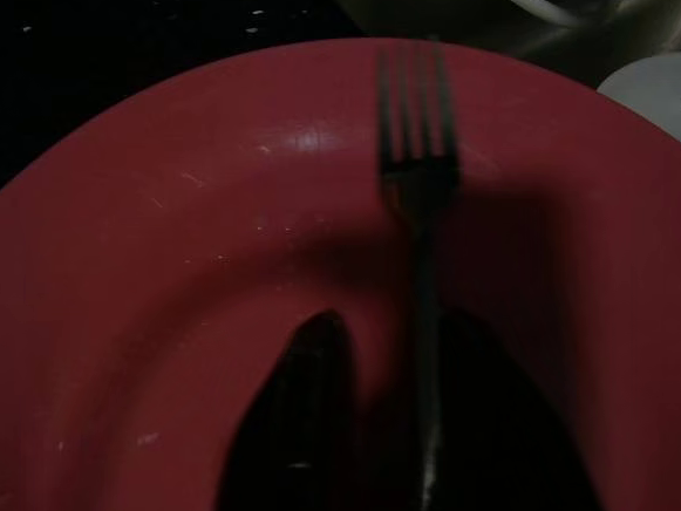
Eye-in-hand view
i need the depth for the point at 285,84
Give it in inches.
5.2
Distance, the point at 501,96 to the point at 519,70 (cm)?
0.8
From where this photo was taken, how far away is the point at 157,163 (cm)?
12.8
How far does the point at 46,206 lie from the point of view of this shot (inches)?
4.7
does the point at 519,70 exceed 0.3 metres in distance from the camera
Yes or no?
no
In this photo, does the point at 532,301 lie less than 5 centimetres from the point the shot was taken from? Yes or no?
no
